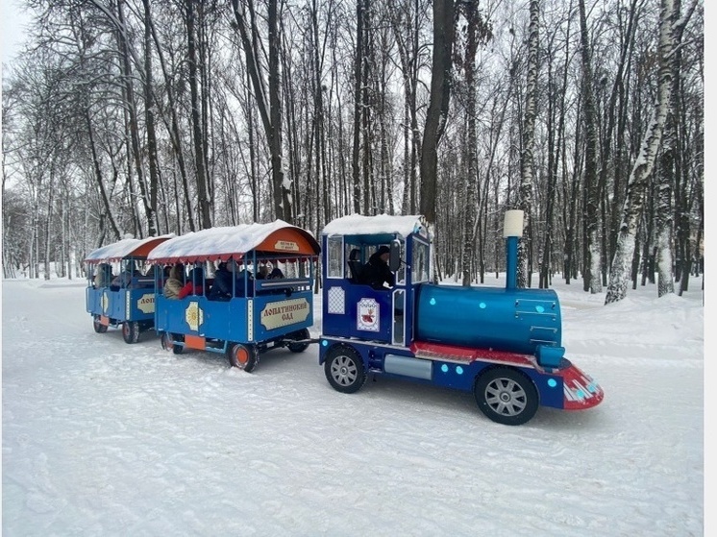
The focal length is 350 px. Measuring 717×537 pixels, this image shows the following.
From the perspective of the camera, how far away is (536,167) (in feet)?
88.1

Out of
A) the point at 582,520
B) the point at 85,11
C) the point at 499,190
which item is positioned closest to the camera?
the point at 582,520

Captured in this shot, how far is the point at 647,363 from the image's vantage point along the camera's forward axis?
21.5ft

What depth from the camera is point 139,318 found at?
9.46 m

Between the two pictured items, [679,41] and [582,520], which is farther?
[679,41]

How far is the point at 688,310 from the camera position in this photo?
27.1ft

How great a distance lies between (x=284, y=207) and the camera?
11562mm

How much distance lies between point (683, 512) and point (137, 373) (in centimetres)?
796

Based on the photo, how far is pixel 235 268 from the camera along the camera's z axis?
6969mm

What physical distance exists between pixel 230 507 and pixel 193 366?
4.77 metres

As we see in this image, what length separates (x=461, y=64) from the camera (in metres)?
10.5

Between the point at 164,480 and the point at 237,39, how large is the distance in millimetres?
14492

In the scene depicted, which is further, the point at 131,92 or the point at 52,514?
the point at 131,92

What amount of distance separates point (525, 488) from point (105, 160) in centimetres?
3098

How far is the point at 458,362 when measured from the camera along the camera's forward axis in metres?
4.69

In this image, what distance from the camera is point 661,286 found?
11773 mm

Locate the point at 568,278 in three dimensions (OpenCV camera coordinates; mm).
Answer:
(13991, 640, 23094)

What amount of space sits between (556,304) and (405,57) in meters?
14.5

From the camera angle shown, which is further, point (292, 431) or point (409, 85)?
point (409, 85)

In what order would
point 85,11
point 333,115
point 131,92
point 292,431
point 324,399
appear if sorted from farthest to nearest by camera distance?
point 333,115 → point 131,92 → point 85,11 → point 324,399 → point 292,431

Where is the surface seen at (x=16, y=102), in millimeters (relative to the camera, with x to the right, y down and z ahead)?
(-18420, -8964, 18688)

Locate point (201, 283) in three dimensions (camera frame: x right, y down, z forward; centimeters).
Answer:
(-351, 34, 774)

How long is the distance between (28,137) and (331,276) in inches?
1196
